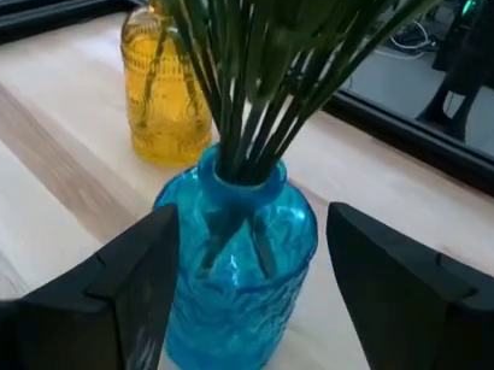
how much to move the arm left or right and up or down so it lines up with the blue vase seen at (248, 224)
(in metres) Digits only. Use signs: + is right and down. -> [+0.00, +0.01]
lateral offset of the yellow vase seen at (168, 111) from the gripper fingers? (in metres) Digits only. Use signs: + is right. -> -0.04
